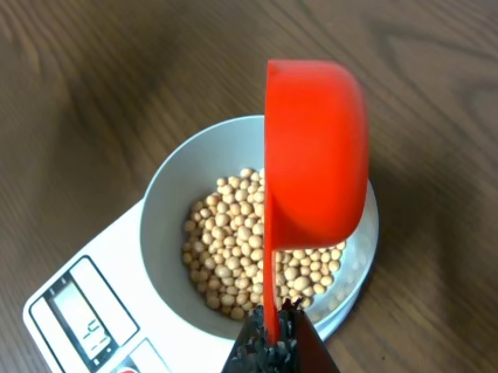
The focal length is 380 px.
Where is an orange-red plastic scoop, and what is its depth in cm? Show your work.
Location: (315, 111)
Opposite edges: (266, 201), (364, 202)
Apparent size = √((364 − 266)² + (202 − 201)²) = 98 px
True size ≈ 2.7 cm
Depth = focal length × true size ÷ apparent size = 380 × 2.7 ÷ 98 = 10.5 cm
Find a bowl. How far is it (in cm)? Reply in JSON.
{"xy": [221, 151], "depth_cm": 22.3}
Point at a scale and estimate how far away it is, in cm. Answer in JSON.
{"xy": [136, 364], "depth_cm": 22.9}
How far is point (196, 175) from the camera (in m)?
0.22
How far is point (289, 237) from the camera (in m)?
0.10
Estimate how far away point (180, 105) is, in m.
0.33
